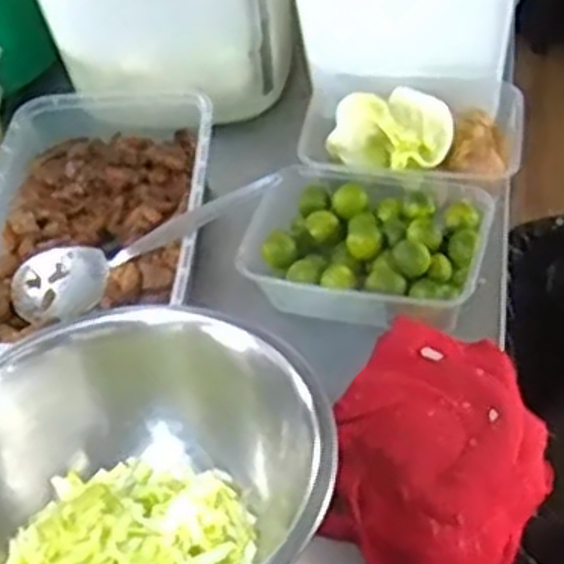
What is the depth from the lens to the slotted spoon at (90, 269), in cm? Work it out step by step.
Opposite edges: (15, 272), (278, 182)
True span across the line of sight ≈ 19.9 cm
Span in the image = sqrt((278 - 15)^2 + (272 - 182)^2) = 278 px
Focal length ≈ 970 px
Depth = focal length * true span / span in the image = 970 * 19.9 / 278 = 69.4 cm
